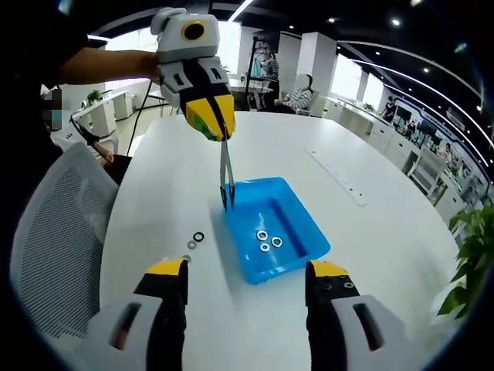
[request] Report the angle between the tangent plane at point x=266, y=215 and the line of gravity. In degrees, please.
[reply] 90 deg
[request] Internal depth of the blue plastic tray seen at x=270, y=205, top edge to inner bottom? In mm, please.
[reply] 49 mm
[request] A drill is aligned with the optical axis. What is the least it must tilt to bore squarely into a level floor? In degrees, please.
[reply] 50 deg
